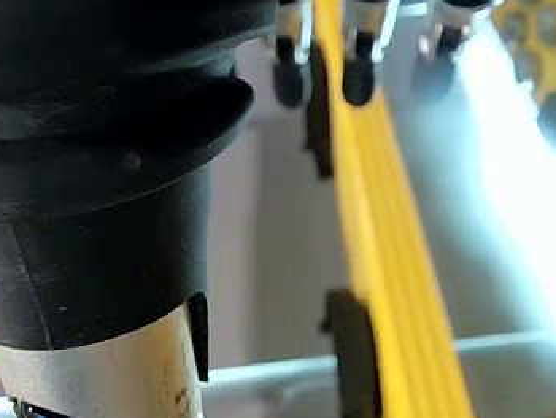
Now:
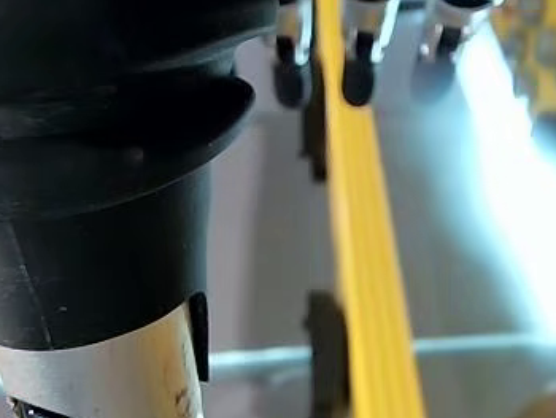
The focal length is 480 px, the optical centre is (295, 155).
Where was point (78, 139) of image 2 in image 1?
on the gripper
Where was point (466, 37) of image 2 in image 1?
on the gripper
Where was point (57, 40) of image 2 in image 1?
on the gripper
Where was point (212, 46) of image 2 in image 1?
on the gripper
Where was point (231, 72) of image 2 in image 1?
on the gripper
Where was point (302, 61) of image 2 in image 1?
on the gripper
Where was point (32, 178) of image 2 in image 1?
on the gripper
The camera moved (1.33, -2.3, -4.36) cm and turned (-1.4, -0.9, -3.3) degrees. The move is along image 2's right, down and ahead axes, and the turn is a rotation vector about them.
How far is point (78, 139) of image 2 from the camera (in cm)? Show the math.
Match in image 1: it moves with the camera, so can't triangulate
Depth by eye ≈ 5.9 cm
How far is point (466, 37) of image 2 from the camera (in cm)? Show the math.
Match in image 1: it moves with the camera, so can't triangulate
Depth by eye ≈ 14.8 cm
